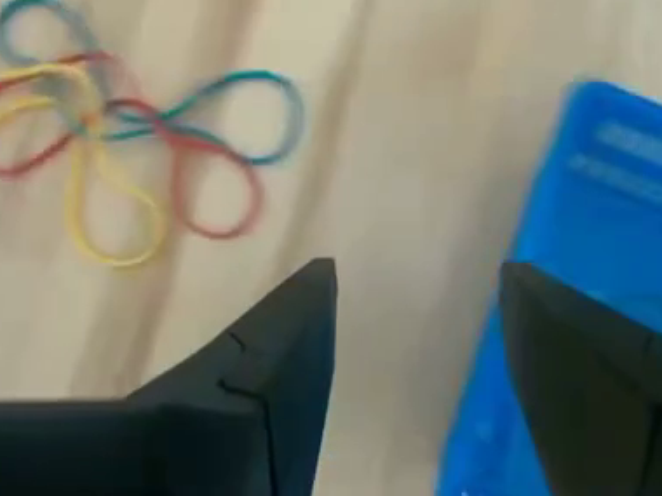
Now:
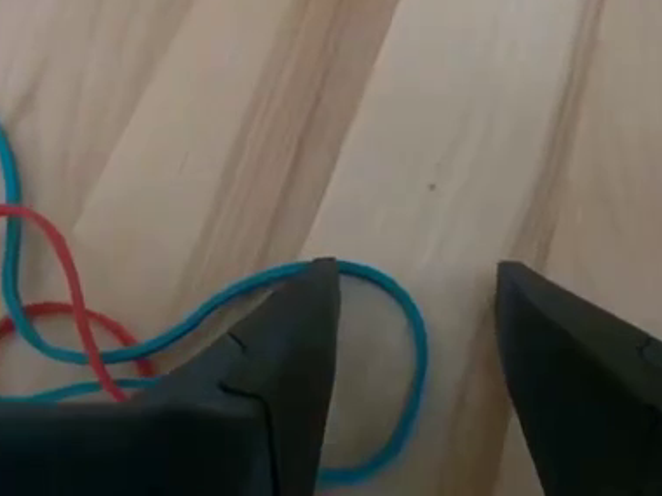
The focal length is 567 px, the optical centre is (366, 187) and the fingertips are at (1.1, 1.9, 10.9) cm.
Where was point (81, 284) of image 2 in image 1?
[137, 89]
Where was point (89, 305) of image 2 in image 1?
[143, 97]
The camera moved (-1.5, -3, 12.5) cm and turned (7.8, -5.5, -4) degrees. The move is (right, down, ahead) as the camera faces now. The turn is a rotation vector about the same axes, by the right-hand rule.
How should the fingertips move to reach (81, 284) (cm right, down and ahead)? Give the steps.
Match in image 1: (137, 89)
Lens distortion: small
Corrected for the turn = (137, 89) rotated by (-7.8, 5.5, 4) degrees = (205, 156)
Shift in y = 156 - 284 = -128 px
Pixels from centre = 156 - 187 = -31 px
Depth = (focal length · move down - pixels from centre · move ahead) / shift = (567 · (-3) - (-31) · 12.5) / (-128) = (-1701 - (-387.5)) / (-128) = -1313.5 / (-128) = 10.3 cm
Right of the camera = (x - centre x) · depth / focal length = (81 - 366) · 10.3 / 567 = -5.2 cm
Down from the camera = (y - centre y) · depth / focal length = (284 - 187) · 10.3 / 567 = 1.8 cm
From the fingertips = (right, down, depth) - fingertips = (-5.2, 1.8, 10.3) - (1.1, 1.9, 10.9) = (-6.3, -0.1, -0.6) cm
Between the fingers? no
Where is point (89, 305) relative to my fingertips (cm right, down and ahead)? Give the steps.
Match in image 1: (143, 97)
Lens distortion: small
Corrected for the turn = (143, 97) rotated by (-7.8, 5.5, 4) degrees = (210, 164)
Shift in y = 164 - 305 = -141 px
Pixels from centre = 164 - 187 = -23 px
Depth = (focal length · move down - pixels from centre · move ahead) / shift = (567 · (-3) - (-23) · 12.5) / (-141) = (-1701 - (-287.5)) / (-141) = -1413.5 / (-141) = 10.0 cm
Right of the camera = (x - centre x) · depth / focal length = (89 - 366) · 10.0 / 567 = -4.9 cm
Down from the camera = (y - centre y) · depth / focal length = (305 - 187) · 10.0 / 567 = 2.1 cm
From the fingertips = (right, down, depth) - fingertips = (-4.9, 2.1, 10.0) - (1.1, 1.9, 10.9) = (-6.0, 0.2, -0.9) cm
Between the fingers? no
